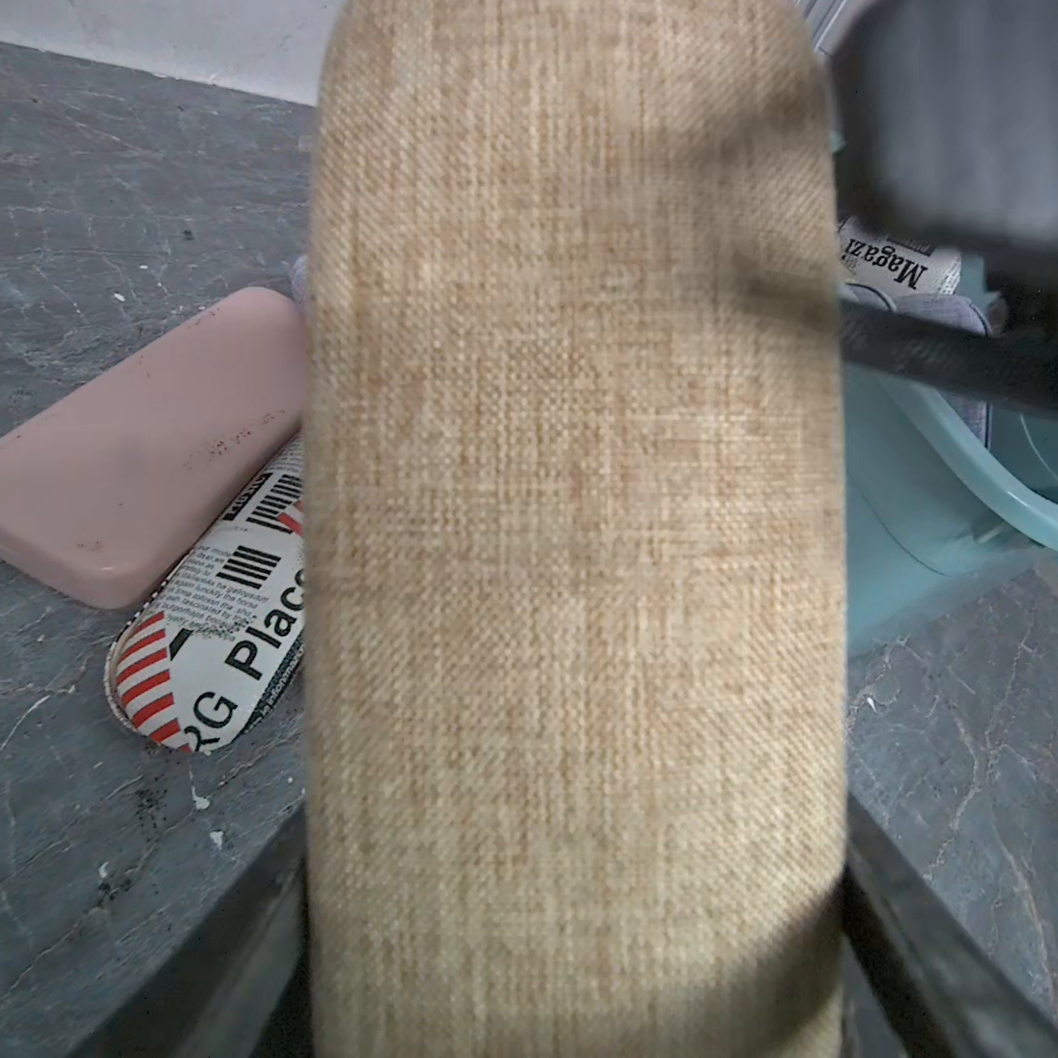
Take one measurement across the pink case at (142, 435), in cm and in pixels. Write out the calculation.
Physical span ≈ 7.8 cm
Endpoints: (103, 373), (203, 531)
Span in the image = sqrt((203 - 103)^2 + (531 - 373)^2) = 187 px
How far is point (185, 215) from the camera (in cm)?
38.9
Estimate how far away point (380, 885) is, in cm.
6.9
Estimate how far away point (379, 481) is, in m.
0.07
